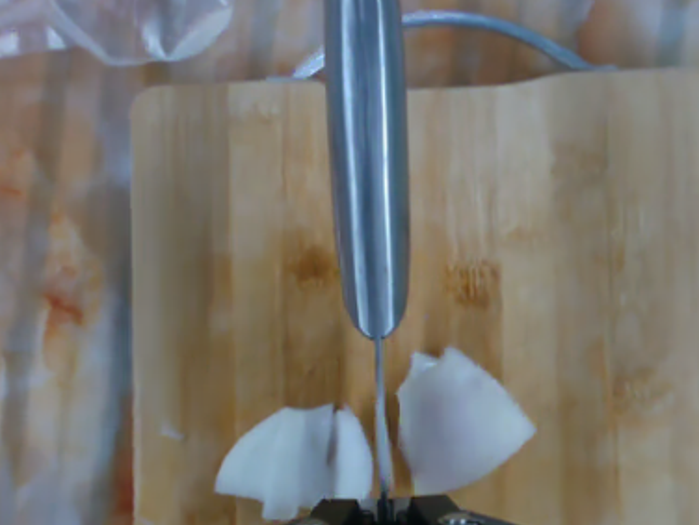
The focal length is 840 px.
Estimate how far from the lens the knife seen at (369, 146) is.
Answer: Approx. 0.161 m.
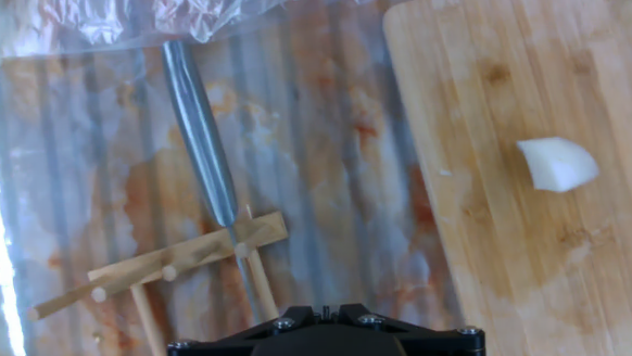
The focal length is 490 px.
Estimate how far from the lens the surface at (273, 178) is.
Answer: Approx. 0.383 m.
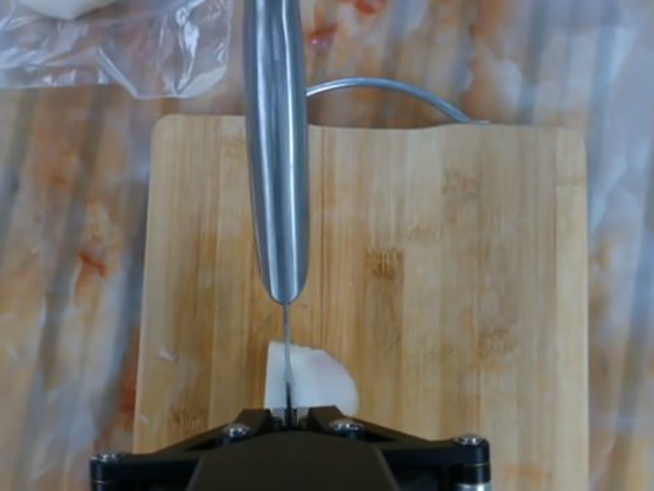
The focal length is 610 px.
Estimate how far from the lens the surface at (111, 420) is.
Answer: Approx. 0.328 m.
